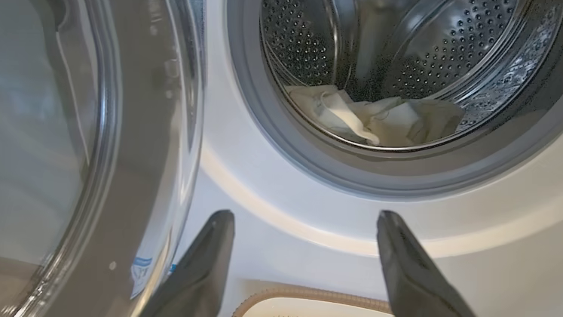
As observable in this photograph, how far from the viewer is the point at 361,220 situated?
43.2 cm

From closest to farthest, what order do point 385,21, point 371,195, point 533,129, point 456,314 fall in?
point 456,314 → point 533,129 → point 371,195 → point 385,21

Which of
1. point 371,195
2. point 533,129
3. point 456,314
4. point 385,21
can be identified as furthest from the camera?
point 385,21

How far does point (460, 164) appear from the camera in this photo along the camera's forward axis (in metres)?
0.381

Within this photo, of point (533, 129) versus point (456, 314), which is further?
point (533, 129)

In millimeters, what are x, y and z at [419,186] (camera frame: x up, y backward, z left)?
(-32, -396, -151)

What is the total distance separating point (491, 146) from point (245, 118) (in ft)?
0.841

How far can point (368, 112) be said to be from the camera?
593 mm

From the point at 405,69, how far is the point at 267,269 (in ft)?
1.399

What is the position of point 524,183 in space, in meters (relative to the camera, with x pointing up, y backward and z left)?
(-0.026, -0.366, -0.254)

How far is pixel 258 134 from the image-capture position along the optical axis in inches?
15.31

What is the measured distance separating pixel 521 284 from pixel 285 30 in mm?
544

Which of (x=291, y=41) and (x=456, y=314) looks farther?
(x=291, y=41)

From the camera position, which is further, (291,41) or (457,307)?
(291,41)

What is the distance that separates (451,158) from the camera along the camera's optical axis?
395mm

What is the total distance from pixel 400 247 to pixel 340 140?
36.9cm

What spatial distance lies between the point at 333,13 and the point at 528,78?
381 millimetres

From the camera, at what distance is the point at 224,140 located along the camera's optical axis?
1.308 feet

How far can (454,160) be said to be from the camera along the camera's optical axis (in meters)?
0.390

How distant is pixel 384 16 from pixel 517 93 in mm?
338

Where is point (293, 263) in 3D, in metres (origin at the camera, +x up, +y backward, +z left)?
(-0.137, -0.473, -0.016)

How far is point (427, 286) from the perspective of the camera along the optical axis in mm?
73

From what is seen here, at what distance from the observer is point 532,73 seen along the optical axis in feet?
1.184
